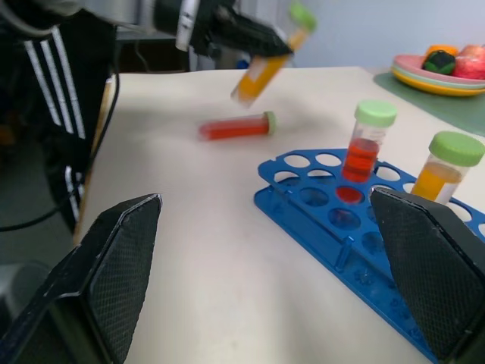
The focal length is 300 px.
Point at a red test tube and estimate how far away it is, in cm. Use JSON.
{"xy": [236, 127], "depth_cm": 41.1}
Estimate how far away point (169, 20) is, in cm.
26.7
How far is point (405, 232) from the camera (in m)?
0.080
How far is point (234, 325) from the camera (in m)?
0.213
